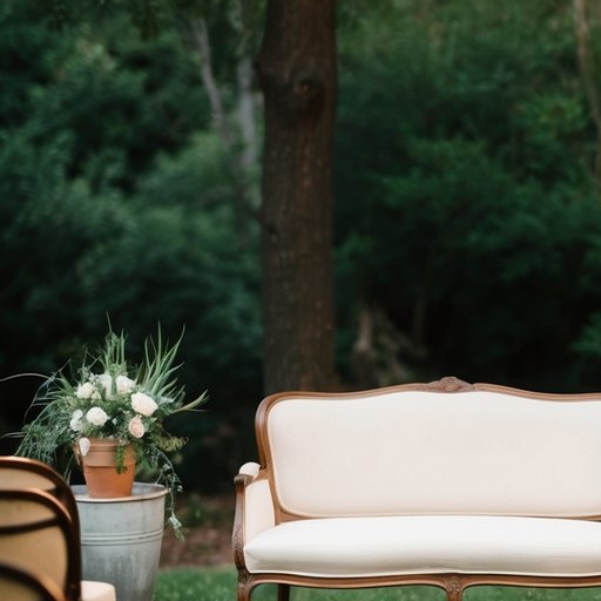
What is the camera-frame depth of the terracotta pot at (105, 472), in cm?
652.3
